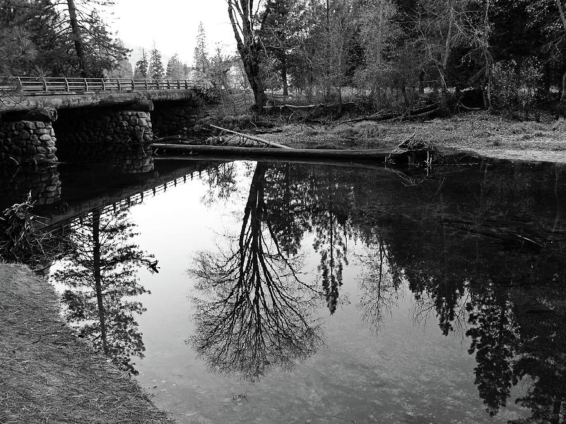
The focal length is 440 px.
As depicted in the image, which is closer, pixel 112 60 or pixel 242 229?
pixel 242 229

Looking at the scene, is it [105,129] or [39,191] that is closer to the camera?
[39,191]

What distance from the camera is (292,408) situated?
177 inches

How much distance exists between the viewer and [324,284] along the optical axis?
25.6 ft

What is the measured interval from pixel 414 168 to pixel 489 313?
1216 cm

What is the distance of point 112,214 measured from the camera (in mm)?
12532

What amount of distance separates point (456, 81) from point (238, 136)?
15356mm

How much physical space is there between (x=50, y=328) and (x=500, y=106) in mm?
27452

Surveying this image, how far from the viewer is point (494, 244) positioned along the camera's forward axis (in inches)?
351

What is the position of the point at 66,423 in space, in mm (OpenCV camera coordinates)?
(-1908, 1868, 3871)

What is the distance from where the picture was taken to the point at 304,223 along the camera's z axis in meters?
11.2

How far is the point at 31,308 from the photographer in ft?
20.8

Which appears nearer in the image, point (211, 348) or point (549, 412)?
point (549, 412)

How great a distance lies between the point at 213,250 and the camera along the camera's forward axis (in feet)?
31.6

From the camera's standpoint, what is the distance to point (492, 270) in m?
7.73

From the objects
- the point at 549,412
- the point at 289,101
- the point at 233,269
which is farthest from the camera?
the point at 289,101

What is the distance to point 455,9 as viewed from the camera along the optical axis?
2608 centimetres

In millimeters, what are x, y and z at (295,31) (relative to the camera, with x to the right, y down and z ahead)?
(1052, -15163, 36971)

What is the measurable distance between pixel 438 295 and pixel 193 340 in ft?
12.5

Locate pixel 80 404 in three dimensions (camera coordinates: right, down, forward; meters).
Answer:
(-1.94, 1.84, 4.20)

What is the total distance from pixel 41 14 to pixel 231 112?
1397cm

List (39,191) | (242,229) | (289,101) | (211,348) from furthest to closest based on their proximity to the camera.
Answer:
(289,101) → (39,191) → (242,229) → (211,348)

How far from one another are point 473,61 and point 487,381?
2870 centimetres
